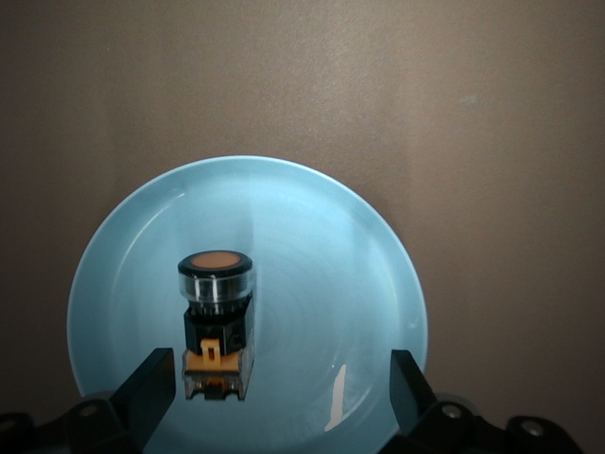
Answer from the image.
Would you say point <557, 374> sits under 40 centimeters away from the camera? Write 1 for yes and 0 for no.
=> 1
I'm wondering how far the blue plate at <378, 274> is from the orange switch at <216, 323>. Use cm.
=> 8.8 centimeters
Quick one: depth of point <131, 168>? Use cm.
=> 20.1 centimeters
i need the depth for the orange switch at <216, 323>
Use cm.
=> 17.0 centimeters
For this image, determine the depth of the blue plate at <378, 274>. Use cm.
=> 19.8 centimeters
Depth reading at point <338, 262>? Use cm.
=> 20.1 centimeters
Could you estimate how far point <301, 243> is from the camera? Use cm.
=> 20.0 centimeters
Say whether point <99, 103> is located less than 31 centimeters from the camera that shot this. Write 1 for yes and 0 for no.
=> 1
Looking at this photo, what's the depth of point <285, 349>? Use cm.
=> 20.5 centimeters
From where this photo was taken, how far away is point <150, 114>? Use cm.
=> 19.8 centimeters
